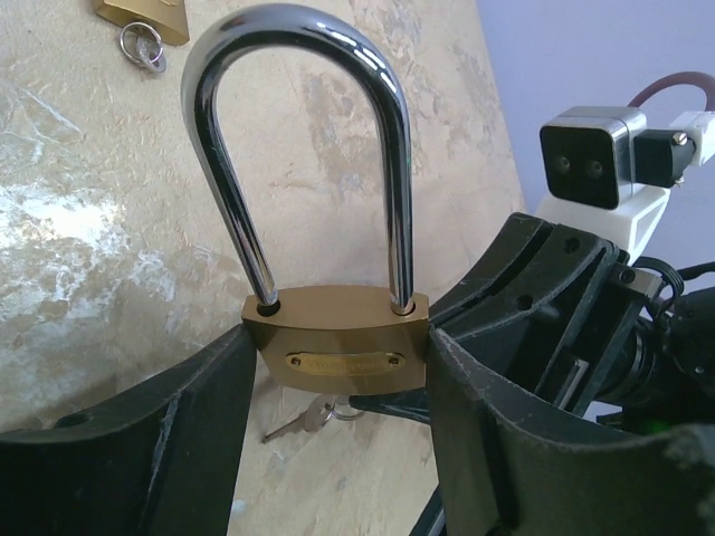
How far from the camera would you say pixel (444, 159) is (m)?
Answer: 0.401 m
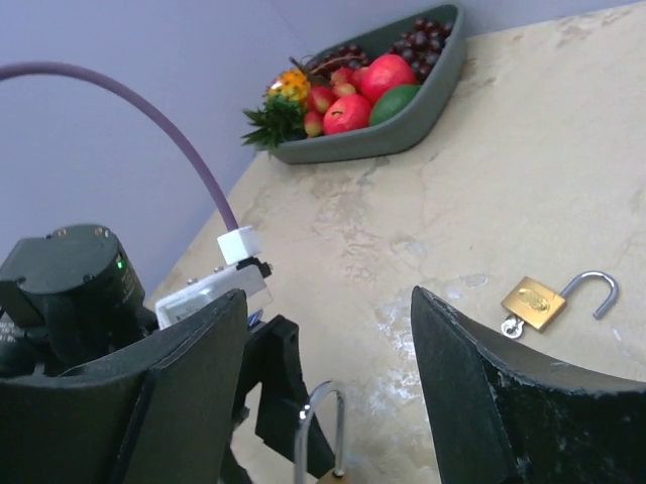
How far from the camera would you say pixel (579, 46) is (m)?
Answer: 0.444 m
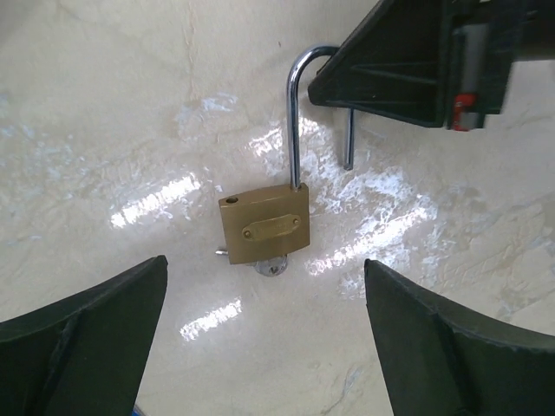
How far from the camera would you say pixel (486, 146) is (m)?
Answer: 0.240 m
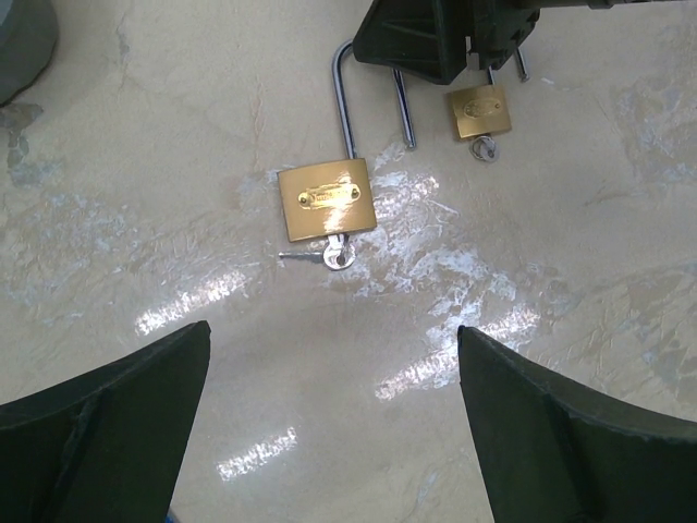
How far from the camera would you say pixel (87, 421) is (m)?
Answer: 0.079 m
